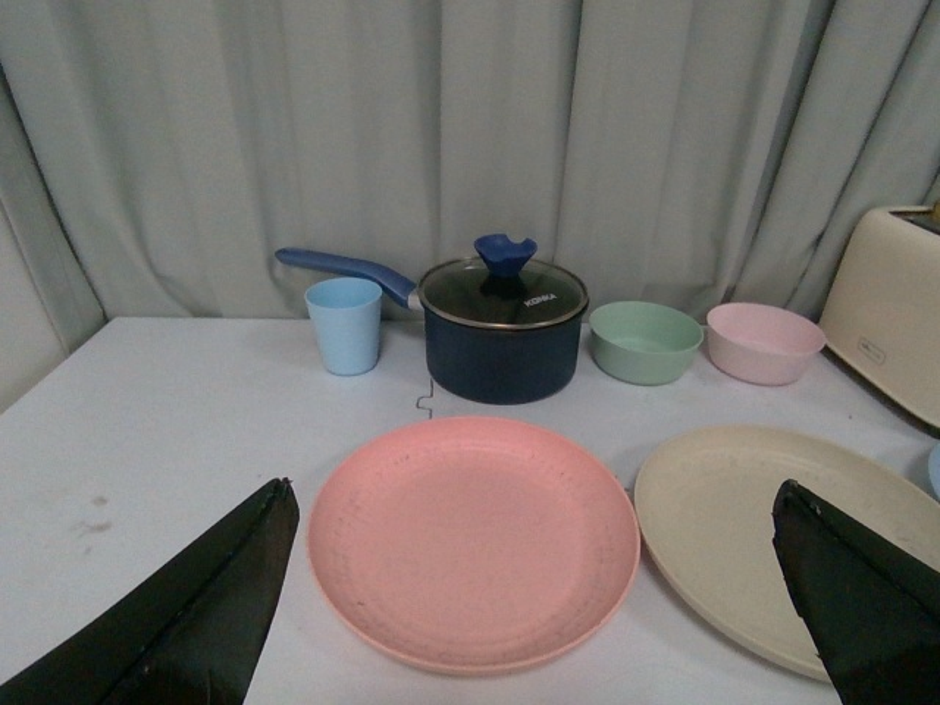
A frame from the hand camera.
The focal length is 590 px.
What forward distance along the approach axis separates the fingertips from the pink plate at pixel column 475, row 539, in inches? About 9.0 in along the axis.
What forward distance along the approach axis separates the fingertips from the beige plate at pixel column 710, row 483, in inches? About 11.0 in along the axis.
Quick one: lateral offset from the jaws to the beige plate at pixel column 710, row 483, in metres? Roughly 0.185 m to the right for the beige plate at pixel column 710, row 483.
